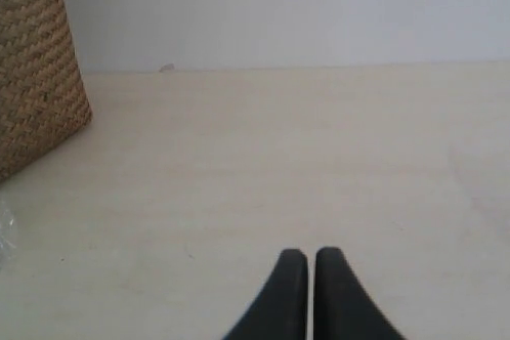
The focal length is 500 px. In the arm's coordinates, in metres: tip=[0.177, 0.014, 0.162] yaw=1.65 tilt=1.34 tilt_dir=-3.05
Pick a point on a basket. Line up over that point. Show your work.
Basket: at (30, 58)
Going straight down, the gripper lands: below the picture
Offset right in the picture ≈ -0.262 m
Offset up in the picture ≈ 0.357 m
Picture right, in the arm's axes = (cos(yaw), sin(yaw)) = (cos(1.65), sin(1.65)) = (-0.079, 0.997)
Picture up, in the arm's axes = (-sin(yaw), cos(yaw)) = (-0.997, -0.079)
Move = offset right · picture right + offset up · picture up = -0.262 · (-0.079, 0.997) + 0.357 · (-0.997, -0.079) = (-0.335, -0.289) m
New position = tip + move = (0.177, 0.014) + (-0.335, -0.289) = (-0.158, -0.275) m
Length of the move = √((-0.335)² + (-0.289)²) = 0.442 m
Lined up before moving (within 0.02 m)? 0.442 ≥ 0.02, so no
